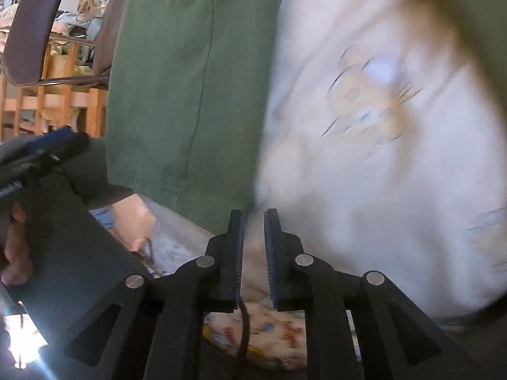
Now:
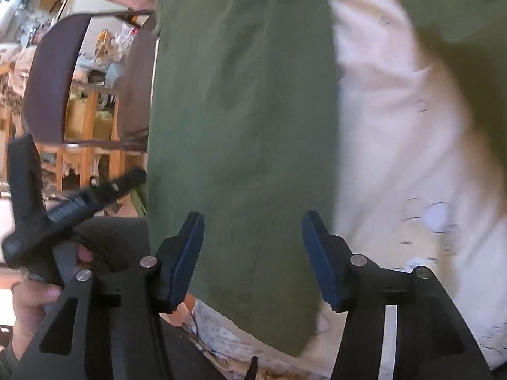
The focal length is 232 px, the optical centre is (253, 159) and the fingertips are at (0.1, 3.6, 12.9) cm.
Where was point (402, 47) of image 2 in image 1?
out of view
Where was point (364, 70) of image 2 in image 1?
out of view
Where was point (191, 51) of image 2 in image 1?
out of view
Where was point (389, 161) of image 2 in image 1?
[327, 20]
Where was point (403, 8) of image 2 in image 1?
out of view
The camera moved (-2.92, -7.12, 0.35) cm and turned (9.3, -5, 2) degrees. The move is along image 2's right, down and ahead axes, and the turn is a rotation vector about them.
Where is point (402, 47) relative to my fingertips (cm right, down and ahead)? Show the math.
Match in image 1: out of view, so can't triangulate
Depth ≈ 12.0 cm
Right of the camera ≈ 10.2 cm
Down from the camera ≈ -7.6 cm
Offset = (right, down, depth) − fingertips = (10.2, -7.6, 12.0) − (0.1, 3.6, 12.9) = (10.1, -11.2, -0.9) cm
Is that point where the fingertips would close? no
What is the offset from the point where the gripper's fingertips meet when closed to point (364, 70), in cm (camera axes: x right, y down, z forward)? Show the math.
Match in image 1: out of view, so can't triangulate
Depth ≈ 13.5 cm
Right of the camera ≈ 7.5 cm
Down from the camera ≈ -6.0 cm
Offset = (right, down, depth) − fingertips = (7.5, -6.0, 13.5) − (0.1, 3.6, 12.9) = (7.4, -9.6, 0.6) cm
Is that point where the fingertips would close? no
